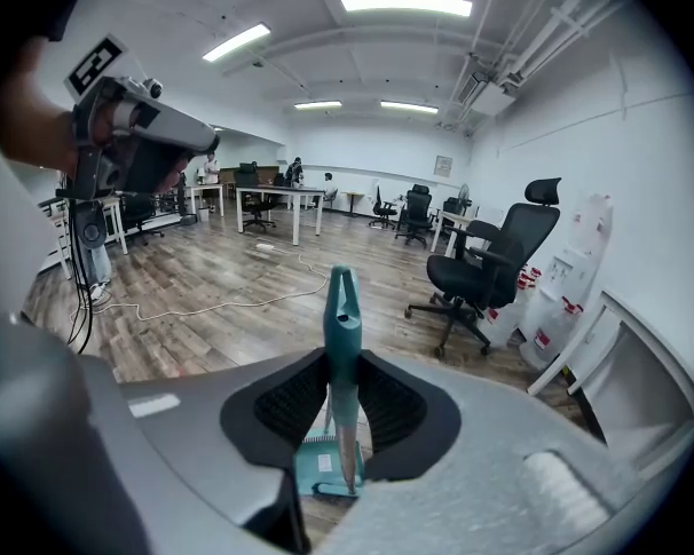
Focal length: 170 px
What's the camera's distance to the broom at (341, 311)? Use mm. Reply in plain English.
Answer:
The broom at (341, 311) sits 94 mm from the camera.
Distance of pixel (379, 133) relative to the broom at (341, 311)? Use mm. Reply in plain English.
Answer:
The estimated distance from pixel (379, 133) to the broom at (341, 311) is 5518 mm.
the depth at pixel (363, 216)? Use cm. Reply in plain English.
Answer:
Pixel (363, 216) is at a depth of 506.3 cm.
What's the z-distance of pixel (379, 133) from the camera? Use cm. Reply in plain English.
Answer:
The distance between the lens and pixel (379, 133) is 380.6 cm.
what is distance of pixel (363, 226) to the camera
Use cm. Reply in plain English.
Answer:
Seen from the camera, pixel (363, 226) lies at a depth of 399.1 cm.
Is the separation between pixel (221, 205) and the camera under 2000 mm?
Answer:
No
